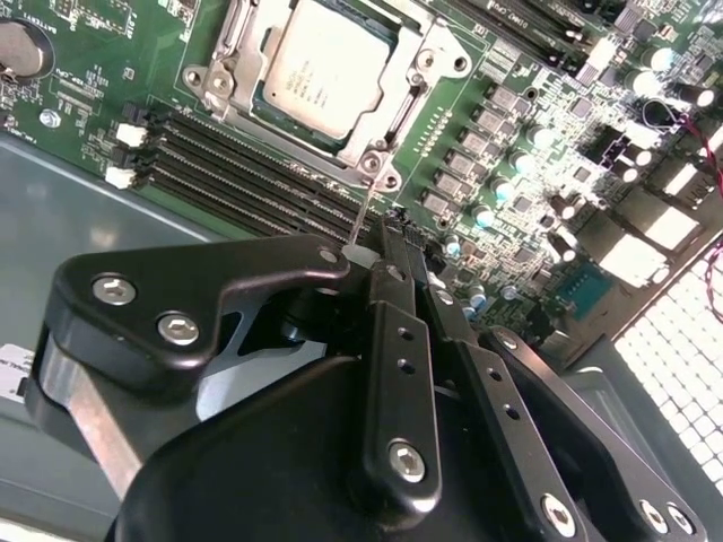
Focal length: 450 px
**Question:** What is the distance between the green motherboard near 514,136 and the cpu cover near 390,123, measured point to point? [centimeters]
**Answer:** 5.4 cm

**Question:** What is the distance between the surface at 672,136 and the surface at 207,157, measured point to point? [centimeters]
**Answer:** 20.0 cm

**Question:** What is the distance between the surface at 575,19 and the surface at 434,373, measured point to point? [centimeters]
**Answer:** 14.6 cm

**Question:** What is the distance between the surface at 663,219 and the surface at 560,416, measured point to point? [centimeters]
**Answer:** 12.2 cm

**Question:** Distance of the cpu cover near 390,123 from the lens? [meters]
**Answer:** 0.184 m

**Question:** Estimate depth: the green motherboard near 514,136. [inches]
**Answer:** 7.5 in

